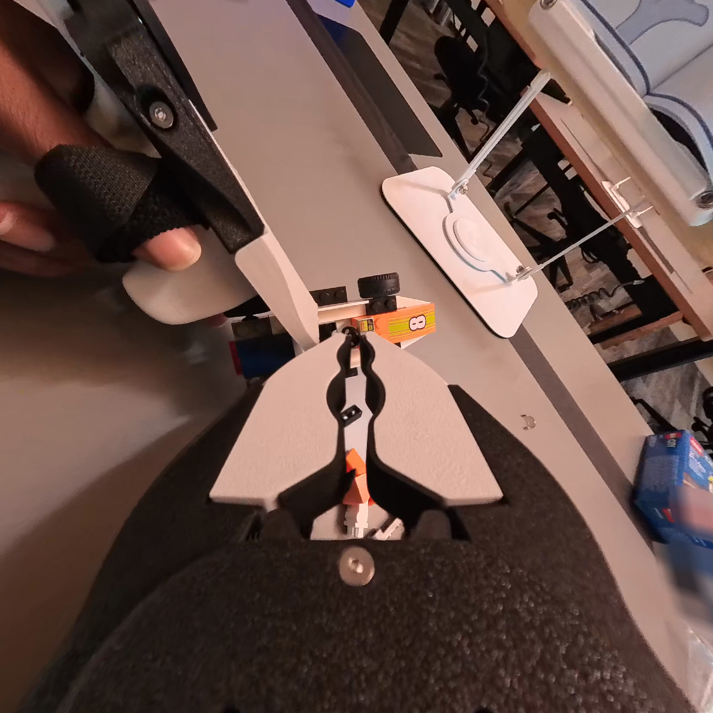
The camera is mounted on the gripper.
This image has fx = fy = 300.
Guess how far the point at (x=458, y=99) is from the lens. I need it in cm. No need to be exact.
185 cm
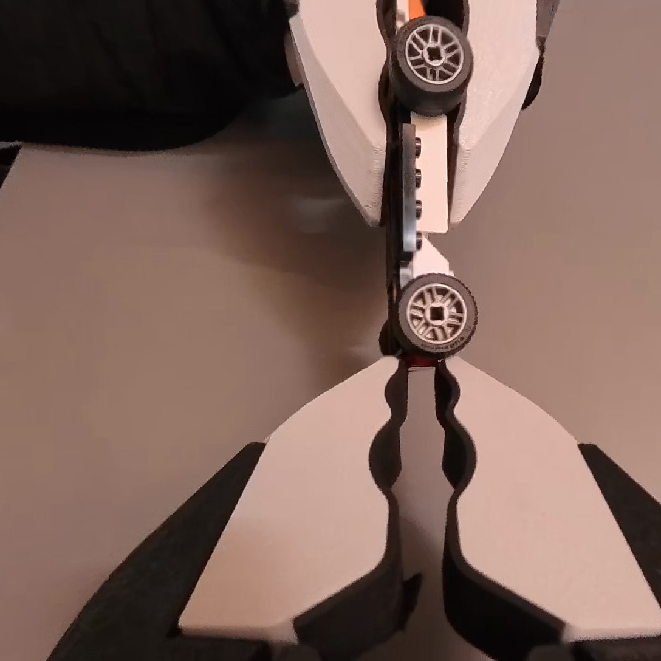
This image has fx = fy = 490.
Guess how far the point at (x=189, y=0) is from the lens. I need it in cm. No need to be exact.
27 cm
